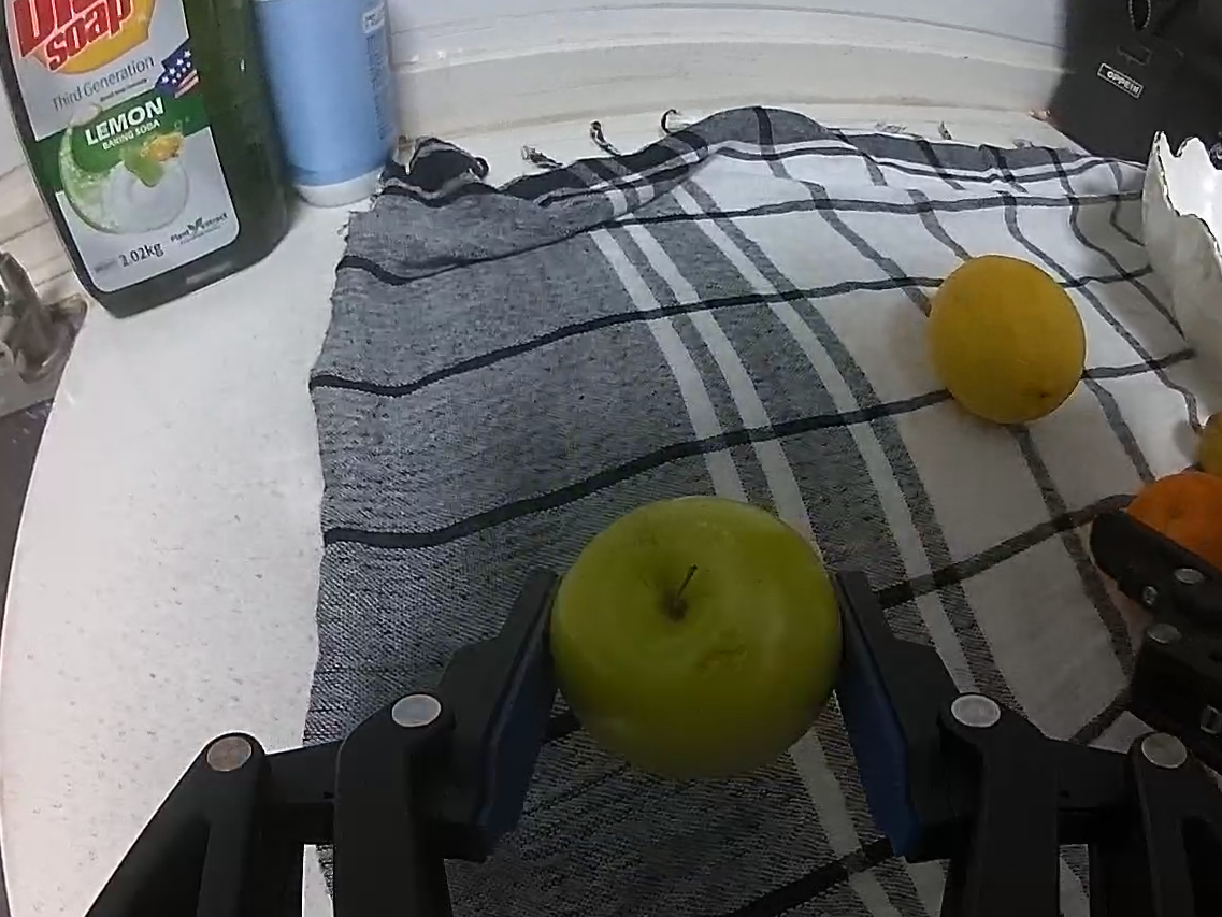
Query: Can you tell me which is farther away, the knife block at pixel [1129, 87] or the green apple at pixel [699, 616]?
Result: the knife block
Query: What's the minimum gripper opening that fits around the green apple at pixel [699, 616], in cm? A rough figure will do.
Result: 4 cm
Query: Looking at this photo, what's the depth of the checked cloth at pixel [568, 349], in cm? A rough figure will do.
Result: 22 cm
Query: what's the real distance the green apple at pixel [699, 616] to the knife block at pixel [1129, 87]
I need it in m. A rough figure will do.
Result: 0.53 m
